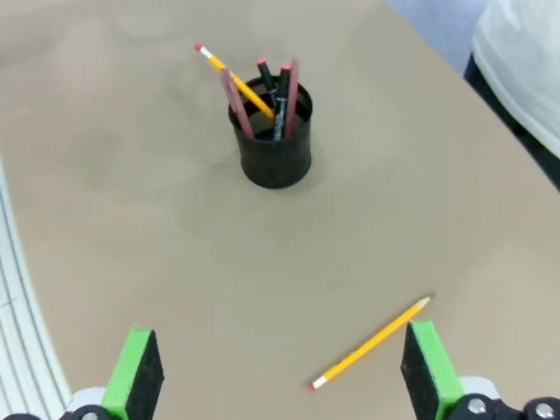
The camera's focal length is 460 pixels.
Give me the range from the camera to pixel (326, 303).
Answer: Pixel (326, 303) appears at a camera distance of 0.461 meters.
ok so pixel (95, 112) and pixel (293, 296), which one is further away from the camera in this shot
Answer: Of the two, pixel (95, 112) and pixel (293, 296), the farther is pixel (95, 112).
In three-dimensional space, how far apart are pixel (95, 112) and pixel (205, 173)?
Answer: The distance of pixel (95, 112) from pixel (205, 173) is about 0.191 meters.
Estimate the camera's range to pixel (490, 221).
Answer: The distance from the camera to pixel (490, 221) is 0.487 meters.
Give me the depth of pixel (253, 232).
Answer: The distance between the lens and pixel (253, 232) is 0.498 meters.
